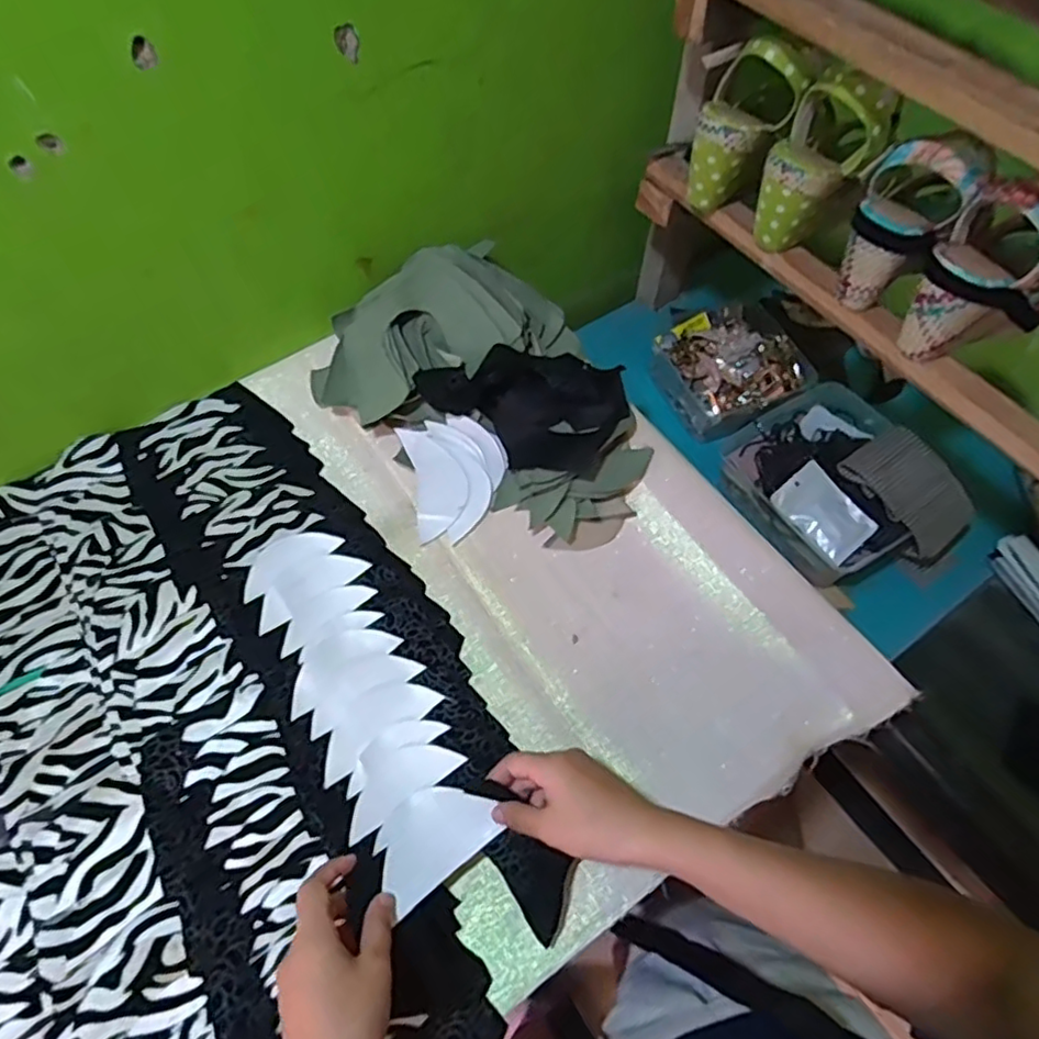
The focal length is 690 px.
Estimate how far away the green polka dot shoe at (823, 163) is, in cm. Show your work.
Edge pixels: (873, 78), (769, 252)
Physical size parallel to the image plane: about 17.8 cm
Size in the image = sqrt((873 - 769)^2 + (252 - 78)^2) = 203 px
Depth = focal length * physical size / size in the image = 690 * 17.8 / 203 = 60.5 cm
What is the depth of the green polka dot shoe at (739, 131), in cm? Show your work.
Edge pixels: (787, 39), (691, 208)
Physical size parallel to the image plane: about 17.9 cm
Size in the image = sqrt((787 - 691)^2 + (208 - 39)^2) = 194 px
Depth = focal length * physical size / size in the image = 690 * 17.9 / 194 = 63.7 cm
